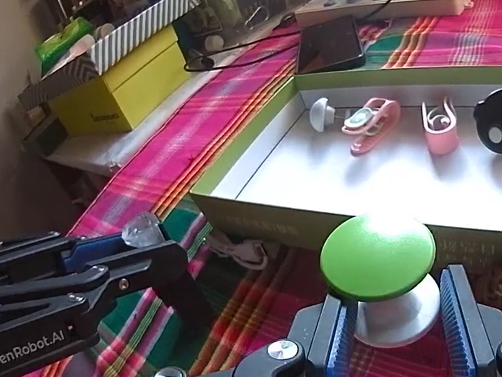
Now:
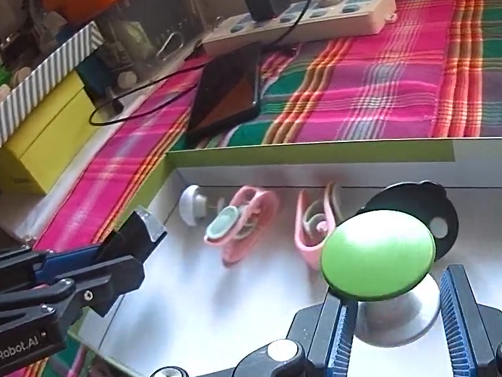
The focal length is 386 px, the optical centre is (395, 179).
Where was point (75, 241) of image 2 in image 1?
[175, 159]
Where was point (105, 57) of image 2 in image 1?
[191, 21]
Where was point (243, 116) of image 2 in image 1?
[351, 64]
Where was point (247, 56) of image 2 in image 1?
[342, 25]
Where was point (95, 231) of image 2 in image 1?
[201, 147]
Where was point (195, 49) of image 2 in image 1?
[283, 22]
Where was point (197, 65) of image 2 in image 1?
[290, 32]
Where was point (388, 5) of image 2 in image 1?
out of view
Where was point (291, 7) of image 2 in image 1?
out of view
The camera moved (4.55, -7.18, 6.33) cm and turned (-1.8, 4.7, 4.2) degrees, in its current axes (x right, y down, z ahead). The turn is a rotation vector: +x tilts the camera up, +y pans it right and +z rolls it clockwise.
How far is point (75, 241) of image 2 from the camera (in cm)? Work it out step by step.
In image 1: (175, 159)
Lens distortion: too large to triangulate
Depth ~ 25.5 cm
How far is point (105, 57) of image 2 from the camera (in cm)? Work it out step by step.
In image 1: (191, 21)
Lens distortion: too large to triangulate
Depth ~ 47.3 cm
